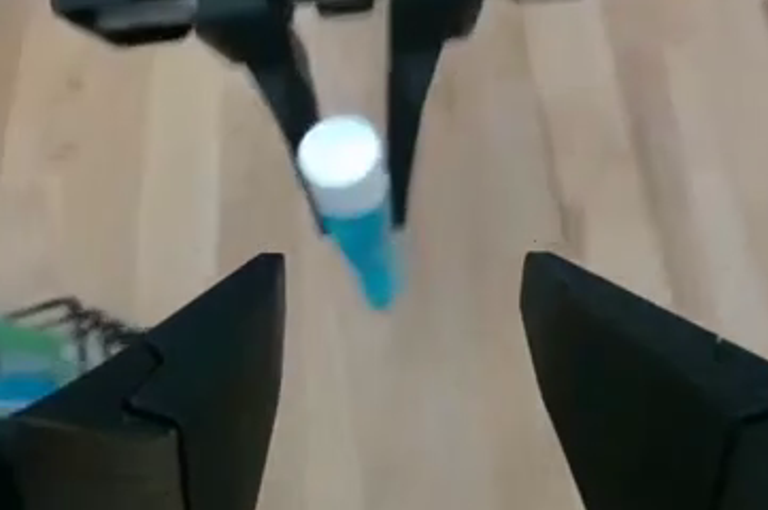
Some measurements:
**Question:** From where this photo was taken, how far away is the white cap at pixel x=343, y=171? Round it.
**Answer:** I'd estimate 7 in.

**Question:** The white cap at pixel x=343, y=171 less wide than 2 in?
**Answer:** Yes

